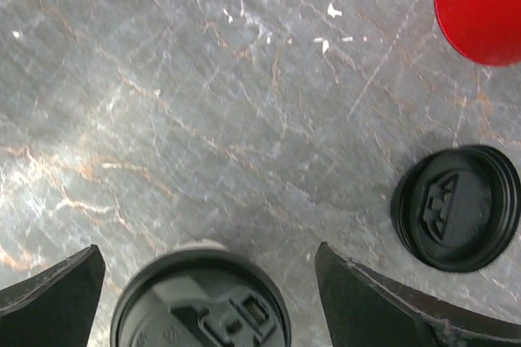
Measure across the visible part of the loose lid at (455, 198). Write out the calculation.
Real size: about 8.9 cm
Edges: (455, 148), (455, 271)
Apparent size = 271 - 148 = 123 px
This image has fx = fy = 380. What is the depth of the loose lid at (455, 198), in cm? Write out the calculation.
Distance = focal length * real size / apparent size = 380 * 8.9 / 123 = 27.5 cm
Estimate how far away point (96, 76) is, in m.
0.27
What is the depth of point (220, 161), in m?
0.28
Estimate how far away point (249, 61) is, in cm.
27.7
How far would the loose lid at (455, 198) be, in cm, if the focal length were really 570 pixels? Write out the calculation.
Distance = focal length * real size / apparent size = 570 * 8.9 / 123 = 41.2 cm
